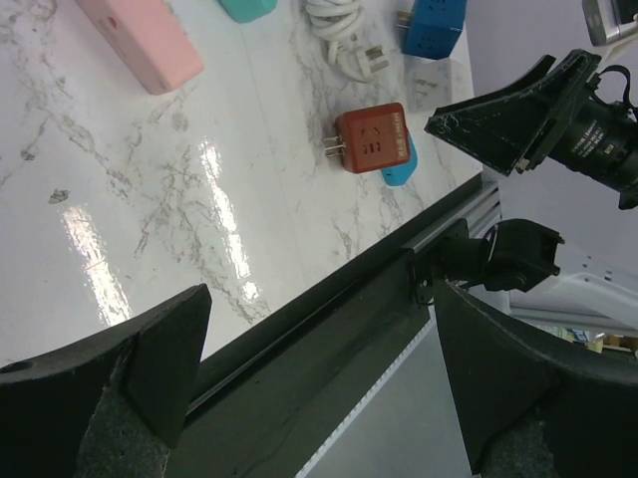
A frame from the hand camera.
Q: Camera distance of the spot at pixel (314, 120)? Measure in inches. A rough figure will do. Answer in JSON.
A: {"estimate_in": 15}
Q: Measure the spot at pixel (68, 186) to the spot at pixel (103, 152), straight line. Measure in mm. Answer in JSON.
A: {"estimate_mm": 29}
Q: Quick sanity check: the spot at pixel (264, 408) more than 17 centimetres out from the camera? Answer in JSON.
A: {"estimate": true}
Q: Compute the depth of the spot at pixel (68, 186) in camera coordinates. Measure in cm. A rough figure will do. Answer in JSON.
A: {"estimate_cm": 22}
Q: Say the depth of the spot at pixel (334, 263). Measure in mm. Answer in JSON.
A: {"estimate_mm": 404}
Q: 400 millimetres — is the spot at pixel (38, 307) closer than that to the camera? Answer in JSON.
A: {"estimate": true}
